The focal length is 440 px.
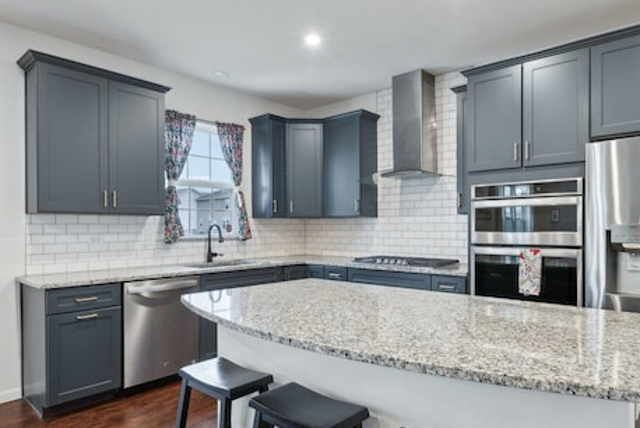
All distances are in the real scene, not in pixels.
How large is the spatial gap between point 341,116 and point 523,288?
8.65 feet

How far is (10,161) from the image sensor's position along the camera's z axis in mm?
3351

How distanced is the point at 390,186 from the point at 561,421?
3667 mm

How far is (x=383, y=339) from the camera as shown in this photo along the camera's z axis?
4.67 feet

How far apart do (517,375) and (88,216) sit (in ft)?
11.8

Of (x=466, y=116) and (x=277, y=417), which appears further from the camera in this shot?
(x=466, y=116)

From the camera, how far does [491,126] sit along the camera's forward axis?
10.7 feet

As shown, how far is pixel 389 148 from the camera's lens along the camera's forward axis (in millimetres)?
4710

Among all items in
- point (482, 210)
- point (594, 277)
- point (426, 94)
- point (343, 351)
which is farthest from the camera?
point (426, 94)

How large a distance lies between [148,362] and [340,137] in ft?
9.21

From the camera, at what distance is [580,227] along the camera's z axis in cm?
275

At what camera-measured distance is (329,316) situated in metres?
1.77

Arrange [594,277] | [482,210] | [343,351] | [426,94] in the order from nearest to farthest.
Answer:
[343,351], [594,277], [482,210], [426,94]

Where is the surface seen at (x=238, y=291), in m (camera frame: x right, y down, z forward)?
(-0.45, 0.43, 2.45)

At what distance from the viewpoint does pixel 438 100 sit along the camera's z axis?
4222 millimetres

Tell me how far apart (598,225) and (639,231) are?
0.70 feet

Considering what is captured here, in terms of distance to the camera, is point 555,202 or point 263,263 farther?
point 263,263

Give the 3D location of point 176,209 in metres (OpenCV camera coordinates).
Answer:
(-1.34, -0.04, 4.25)

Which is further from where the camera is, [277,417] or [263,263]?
[263,263]

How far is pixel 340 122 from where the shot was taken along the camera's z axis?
4750mm

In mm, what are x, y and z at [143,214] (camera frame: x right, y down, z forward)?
(-1454, 10, 3748)

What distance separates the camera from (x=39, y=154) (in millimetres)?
3224

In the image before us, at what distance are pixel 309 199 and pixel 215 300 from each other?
276 cm
